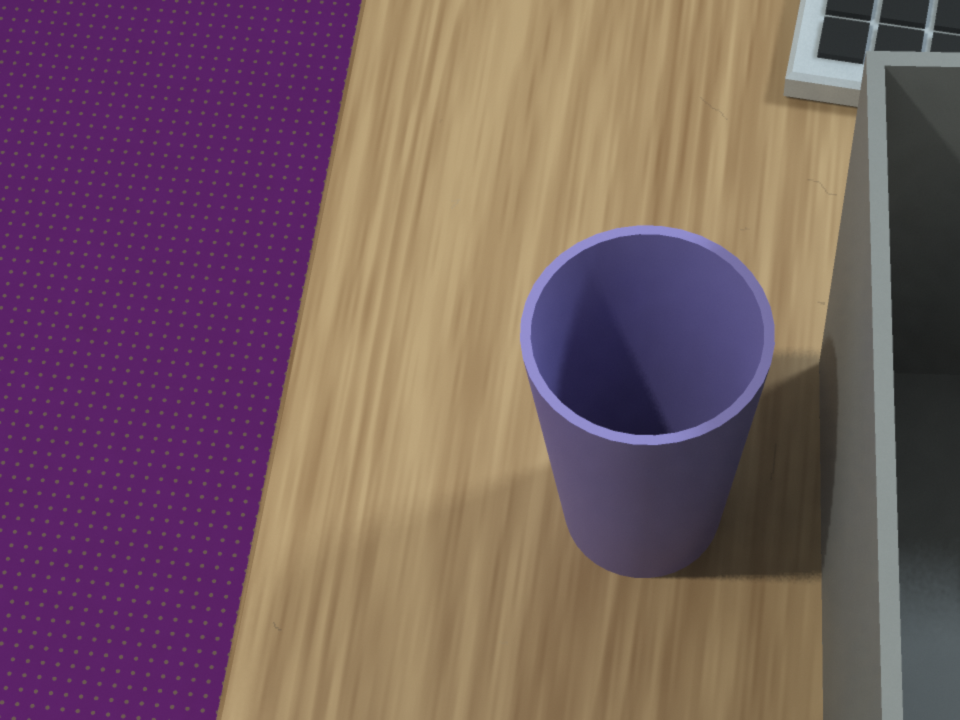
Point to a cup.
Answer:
[645, 371]

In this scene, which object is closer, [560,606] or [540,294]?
[540,294]

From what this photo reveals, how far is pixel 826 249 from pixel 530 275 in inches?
3.96

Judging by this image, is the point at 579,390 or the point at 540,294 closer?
the point at 540,294

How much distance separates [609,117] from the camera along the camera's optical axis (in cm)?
86.1

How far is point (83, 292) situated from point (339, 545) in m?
0.979

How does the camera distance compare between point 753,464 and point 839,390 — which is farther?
point 753,464

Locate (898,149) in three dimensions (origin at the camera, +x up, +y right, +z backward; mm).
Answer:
(59, 118, -692)

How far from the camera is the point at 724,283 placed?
70.8cm

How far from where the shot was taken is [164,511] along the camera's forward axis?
64.52 inches

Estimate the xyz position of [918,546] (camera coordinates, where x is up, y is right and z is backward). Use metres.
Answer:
(-0.059, 0.138, -0.771)

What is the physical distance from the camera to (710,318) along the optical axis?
726 millimetres

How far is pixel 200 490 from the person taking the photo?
64.78 inches

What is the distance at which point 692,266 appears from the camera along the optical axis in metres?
0.712

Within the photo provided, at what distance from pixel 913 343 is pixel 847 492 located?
0.118 m

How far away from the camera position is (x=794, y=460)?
0.791 metres

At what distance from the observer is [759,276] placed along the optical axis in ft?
2.710

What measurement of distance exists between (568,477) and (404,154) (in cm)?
18.0
